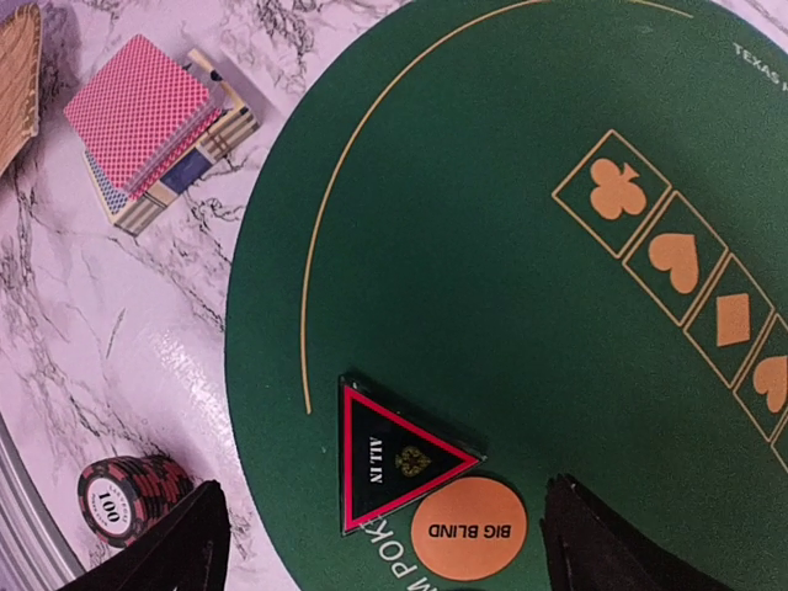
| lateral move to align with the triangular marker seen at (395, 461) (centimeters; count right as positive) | 0.4 |
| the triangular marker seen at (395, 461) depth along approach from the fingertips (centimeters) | 5.1 |
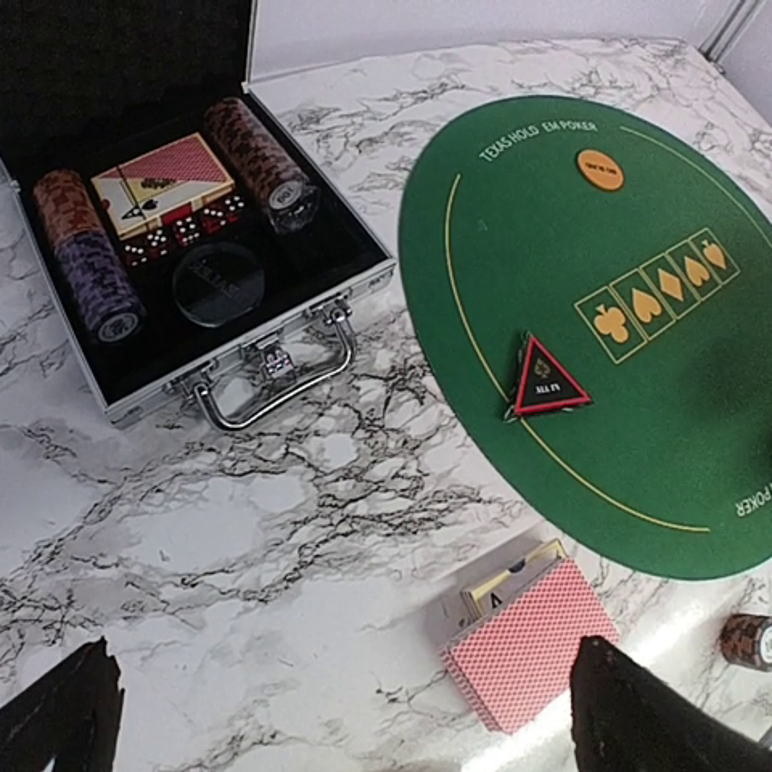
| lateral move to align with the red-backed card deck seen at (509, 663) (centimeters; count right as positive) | 9.0 |
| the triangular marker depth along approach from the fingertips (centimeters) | 25.4 |
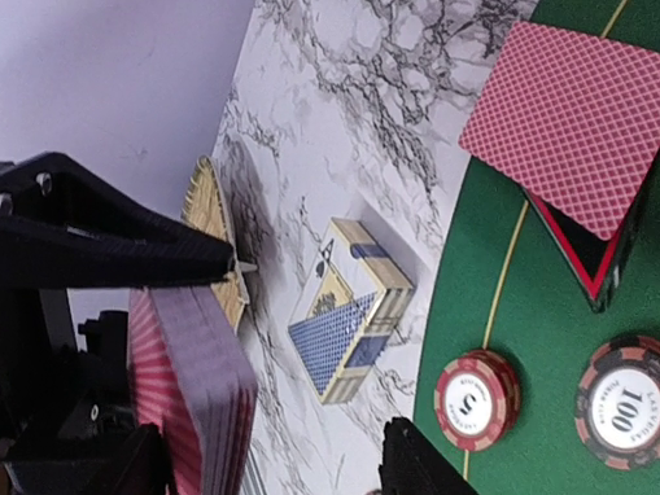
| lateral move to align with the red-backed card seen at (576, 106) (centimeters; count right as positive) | 10.6 |
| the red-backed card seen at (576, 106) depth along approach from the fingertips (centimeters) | 7.0 |
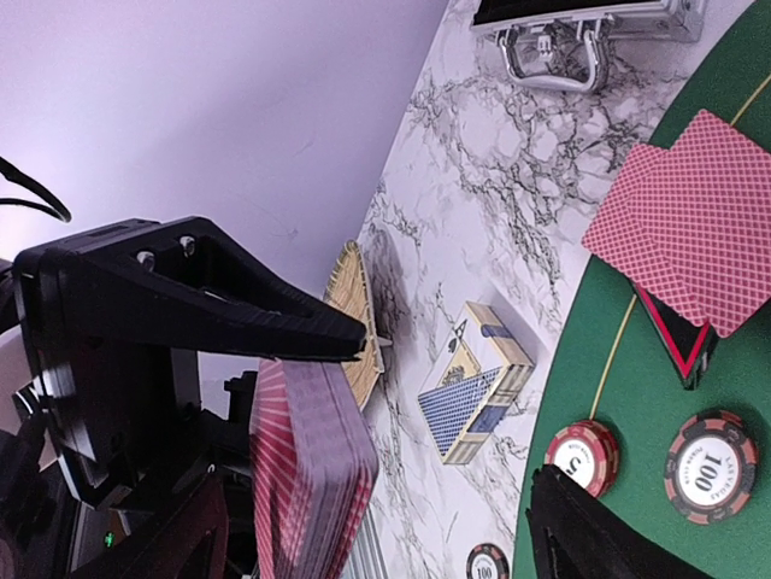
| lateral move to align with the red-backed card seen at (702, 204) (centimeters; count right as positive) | 13.3 |
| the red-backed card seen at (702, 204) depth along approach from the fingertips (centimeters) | 7.0 |
